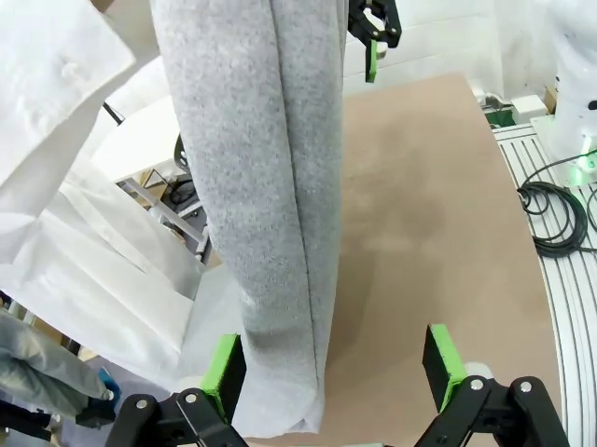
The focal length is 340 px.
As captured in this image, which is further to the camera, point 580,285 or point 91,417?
point 91,417

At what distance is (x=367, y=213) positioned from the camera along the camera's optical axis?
1.844ft

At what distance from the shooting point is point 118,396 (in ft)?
5.547

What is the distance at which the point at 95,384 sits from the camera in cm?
163.7

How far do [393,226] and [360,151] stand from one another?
0.669 feet

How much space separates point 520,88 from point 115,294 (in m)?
2.053

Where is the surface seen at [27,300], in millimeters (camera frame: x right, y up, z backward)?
(-407, -110, -385)

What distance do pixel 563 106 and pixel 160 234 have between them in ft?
2.882

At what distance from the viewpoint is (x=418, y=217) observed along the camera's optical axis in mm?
514

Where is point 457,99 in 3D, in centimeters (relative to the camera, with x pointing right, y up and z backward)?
(34.7, 27.8, -63.6)

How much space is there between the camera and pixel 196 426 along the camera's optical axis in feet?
0.287

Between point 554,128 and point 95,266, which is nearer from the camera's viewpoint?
point 95,266

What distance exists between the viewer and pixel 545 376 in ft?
0.980

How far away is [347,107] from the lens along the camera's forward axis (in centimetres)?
76.9

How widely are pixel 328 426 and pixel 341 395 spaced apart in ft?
0.149

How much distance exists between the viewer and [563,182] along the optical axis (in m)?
0.555

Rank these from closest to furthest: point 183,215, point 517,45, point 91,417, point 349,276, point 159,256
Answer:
point 349,276, point 159,256, point 517,45, point 91,417, point 183,215
